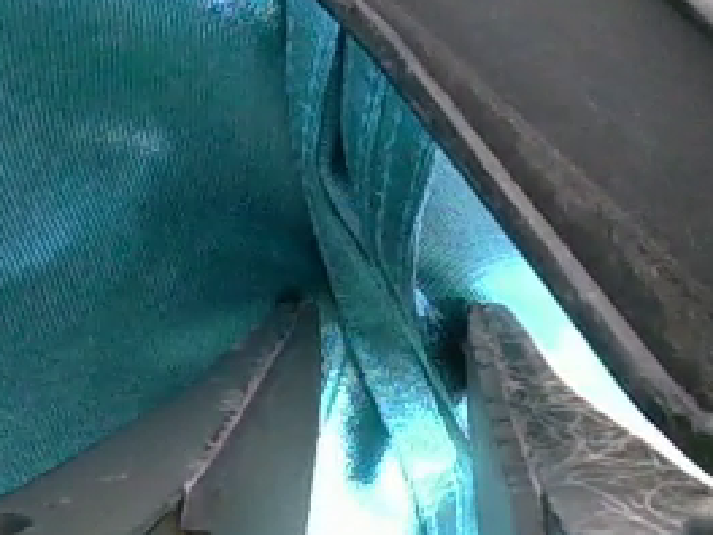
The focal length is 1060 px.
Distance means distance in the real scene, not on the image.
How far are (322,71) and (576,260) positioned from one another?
2.27 inches

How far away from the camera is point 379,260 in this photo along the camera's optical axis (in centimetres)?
14.3

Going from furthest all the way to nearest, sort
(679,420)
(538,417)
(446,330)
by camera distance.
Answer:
(446,330) > (538,417) > (679,420)

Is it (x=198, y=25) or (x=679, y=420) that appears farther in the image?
(x=198, y=25)

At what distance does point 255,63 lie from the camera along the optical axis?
12.8 centimetres

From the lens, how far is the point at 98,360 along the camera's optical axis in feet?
0.424

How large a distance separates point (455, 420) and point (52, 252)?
0.068 meters

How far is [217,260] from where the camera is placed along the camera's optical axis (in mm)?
137

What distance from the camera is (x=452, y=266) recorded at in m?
0.151

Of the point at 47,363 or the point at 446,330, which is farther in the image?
the point at 446,330

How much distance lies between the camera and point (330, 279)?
14.9cm

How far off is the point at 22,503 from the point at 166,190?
5.2 cm

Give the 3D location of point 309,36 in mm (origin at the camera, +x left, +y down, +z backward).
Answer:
(6, -28, -129)

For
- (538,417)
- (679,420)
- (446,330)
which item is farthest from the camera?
(446,330)

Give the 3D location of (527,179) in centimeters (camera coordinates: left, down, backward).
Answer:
(-1.4, -0.7, -8.6)

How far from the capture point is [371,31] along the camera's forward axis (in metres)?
0.099

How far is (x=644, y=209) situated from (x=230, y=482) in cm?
5.2

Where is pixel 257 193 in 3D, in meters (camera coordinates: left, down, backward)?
(0.013, -0.010, -0.137)

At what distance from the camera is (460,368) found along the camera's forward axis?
15.4 cm

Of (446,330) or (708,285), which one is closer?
(708,285)

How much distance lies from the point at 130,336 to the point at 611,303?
69mm

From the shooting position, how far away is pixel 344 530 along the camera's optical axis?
0.564ft
